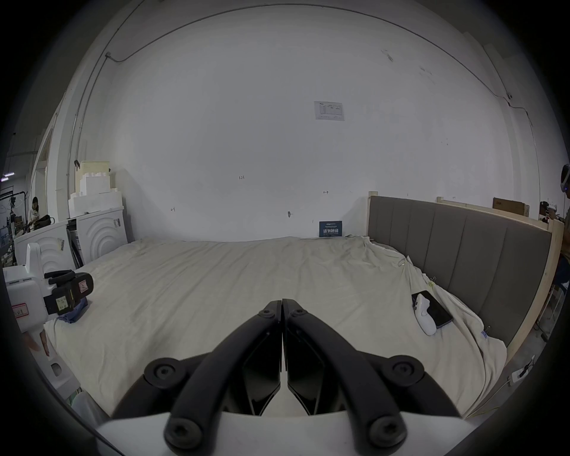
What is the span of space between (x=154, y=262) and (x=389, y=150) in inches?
71.09

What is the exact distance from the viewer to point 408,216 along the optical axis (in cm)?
64.4

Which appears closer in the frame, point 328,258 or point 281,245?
point 328,258

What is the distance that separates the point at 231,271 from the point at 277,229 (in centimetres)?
59.8

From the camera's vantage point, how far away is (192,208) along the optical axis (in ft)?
4.029

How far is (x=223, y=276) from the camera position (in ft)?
2.189

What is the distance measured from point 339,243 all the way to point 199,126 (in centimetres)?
137.9

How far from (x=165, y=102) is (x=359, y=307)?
6.657 feet

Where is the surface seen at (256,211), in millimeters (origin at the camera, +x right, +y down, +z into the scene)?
(-212, -126, 1225)

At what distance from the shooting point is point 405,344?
0.898 ft

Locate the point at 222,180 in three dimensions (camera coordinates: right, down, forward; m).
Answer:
(-0.470, -0.358, 1.180)

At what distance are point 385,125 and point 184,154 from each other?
5.401 ft

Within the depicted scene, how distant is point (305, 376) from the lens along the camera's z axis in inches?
2.66

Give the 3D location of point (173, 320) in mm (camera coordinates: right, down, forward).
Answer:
(-334, 274, 384)

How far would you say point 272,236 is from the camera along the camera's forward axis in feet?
4.141

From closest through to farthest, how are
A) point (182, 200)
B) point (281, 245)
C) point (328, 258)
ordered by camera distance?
1. point (328, 258)
2. point (281, 245)
3. point (182, 200)

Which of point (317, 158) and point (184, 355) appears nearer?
point (184, 355)

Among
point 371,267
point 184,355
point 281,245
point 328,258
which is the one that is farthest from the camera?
point 281,245

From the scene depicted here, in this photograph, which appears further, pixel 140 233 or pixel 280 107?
pixel 140 233

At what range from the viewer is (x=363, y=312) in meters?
0.416

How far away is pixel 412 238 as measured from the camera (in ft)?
2.019

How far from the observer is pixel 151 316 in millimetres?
373

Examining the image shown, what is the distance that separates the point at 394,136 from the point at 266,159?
1.070 m
